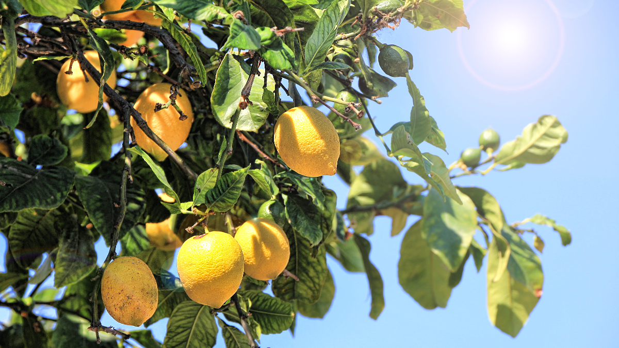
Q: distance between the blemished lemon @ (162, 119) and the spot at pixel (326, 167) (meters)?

I'd say 0.186 meters.

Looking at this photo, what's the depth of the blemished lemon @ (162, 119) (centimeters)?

Close to 58.4 centimeters.

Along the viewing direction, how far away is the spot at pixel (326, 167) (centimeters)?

About 52.3 centimeters from the camera.

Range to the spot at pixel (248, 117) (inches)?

Somewhere near 20.5 inches.

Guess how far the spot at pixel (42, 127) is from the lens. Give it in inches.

29.0 inches or so.

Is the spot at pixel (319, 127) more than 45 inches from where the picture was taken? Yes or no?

no

